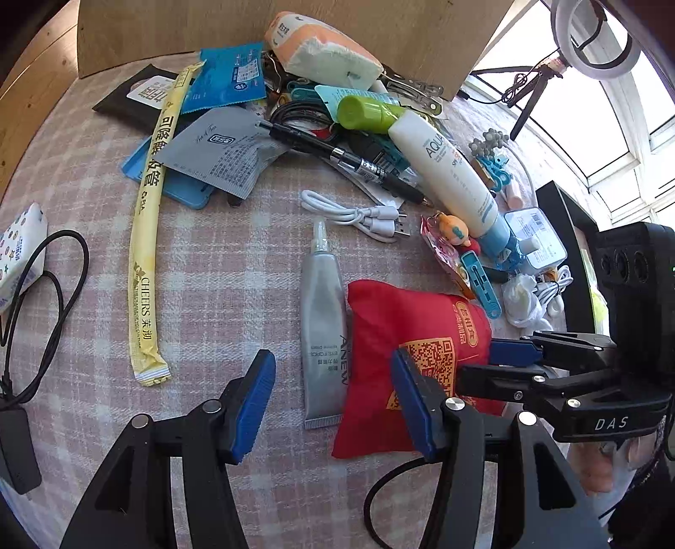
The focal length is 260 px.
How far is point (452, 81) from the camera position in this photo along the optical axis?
253 millimetres

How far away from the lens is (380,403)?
0.374 feet

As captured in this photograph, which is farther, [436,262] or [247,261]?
[436,262]

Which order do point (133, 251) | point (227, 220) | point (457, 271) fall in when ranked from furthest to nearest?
point (457, 271), point (227, 220), point (133, 251)

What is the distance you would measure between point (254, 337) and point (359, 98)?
0.165m

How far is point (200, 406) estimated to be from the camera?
0.071 meters

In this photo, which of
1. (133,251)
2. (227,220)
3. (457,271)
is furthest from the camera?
(457,271)

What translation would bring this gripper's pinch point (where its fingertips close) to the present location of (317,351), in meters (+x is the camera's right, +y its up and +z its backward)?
(-0.008, 0.000, -0.004)

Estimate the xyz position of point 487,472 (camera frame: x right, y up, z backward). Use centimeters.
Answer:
(13.7, -16.5, -15.4)

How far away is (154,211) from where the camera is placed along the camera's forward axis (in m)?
0.116

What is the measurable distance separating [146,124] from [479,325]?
27.4cm

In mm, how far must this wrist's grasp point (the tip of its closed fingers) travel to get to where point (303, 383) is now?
24

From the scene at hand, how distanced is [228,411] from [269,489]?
0.272ft

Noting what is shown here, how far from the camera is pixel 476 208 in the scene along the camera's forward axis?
0.568ft

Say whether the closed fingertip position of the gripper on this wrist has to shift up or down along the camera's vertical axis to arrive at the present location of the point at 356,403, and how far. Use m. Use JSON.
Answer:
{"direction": "down", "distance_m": 0.022}

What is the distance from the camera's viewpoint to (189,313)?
4.85 inches

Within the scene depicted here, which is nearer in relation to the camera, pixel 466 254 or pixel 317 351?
pixel 317 351

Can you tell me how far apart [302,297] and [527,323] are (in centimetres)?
19.2

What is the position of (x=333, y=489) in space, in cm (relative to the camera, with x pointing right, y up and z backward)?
(0.0, -12.1, -12.0)

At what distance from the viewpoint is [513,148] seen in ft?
1.071

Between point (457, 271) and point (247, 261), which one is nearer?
point (247, 261)

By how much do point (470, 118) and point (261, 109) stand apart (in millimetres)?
321

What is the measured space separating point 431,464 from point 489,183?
252 mm

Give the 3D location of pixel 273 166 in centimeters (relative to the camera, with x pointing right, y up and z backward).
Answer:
(-4.1, 8.3, -16.2)

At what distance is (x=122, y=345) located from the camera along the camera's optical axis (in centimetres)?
10.5

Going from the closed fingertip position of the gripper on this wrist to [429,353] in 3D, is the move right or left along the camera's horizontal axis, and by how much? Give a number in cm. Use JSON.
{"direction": "right", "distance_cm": 4.8}

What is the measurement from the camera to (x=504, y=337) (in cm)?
19.0
